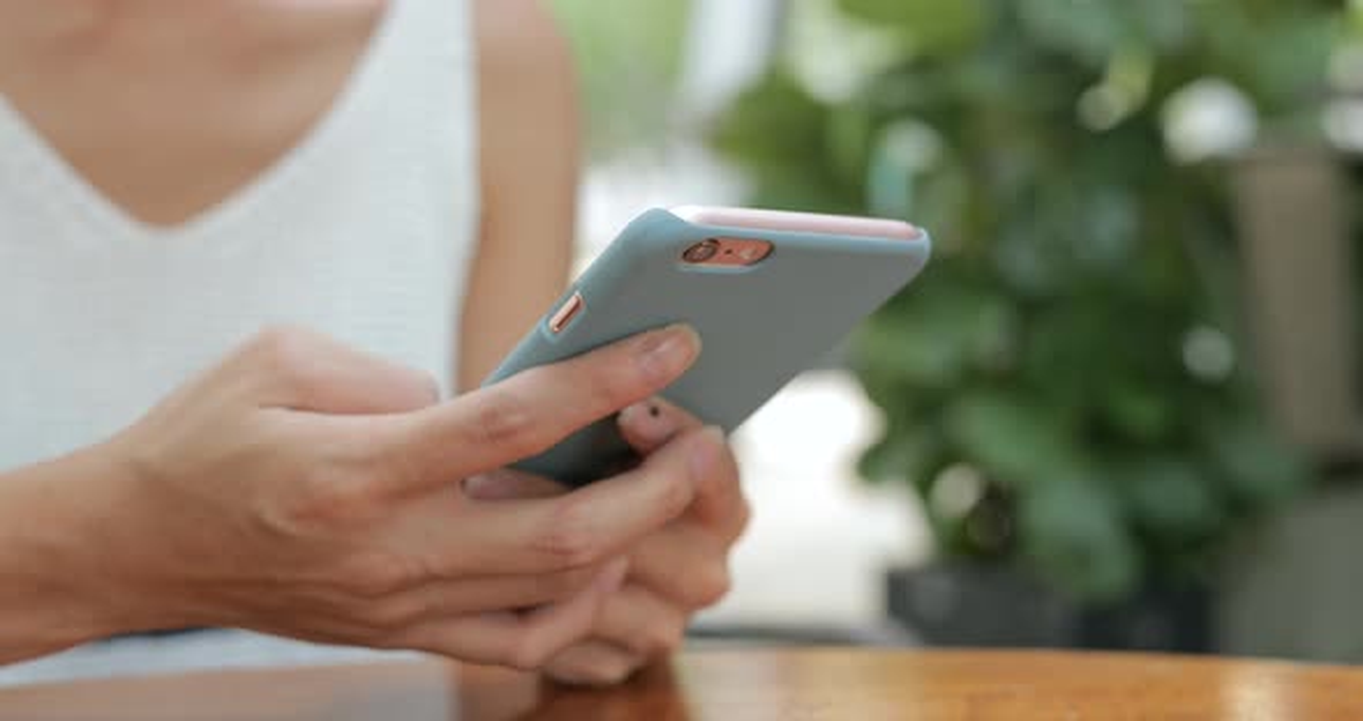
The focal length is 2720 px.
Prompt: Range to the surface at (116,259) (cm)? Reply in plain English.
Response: The surface at (116,259) has a depth from the camera of 94.0 centimetres.

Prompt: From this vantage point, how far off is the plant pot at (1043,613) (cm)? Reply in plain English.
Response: From the viewpoint of this photo, the plant pot at (1043,613) is 210.3 centimetres away.

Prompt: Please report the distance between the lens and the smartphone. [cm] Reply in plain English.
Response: Judging by eye, the smartphone is 70.9 centimetres from the camera.

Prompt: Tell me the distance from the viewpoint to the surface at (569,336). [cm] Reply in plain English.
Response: Seen from the camera, the surface at (569,336) lies at a depth of 67.9 centimetres.

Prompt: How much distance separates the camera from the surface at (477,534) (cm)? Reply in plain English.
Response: The estimated depth of the surface at (477,534) from the camera is 70.1 centimetres.

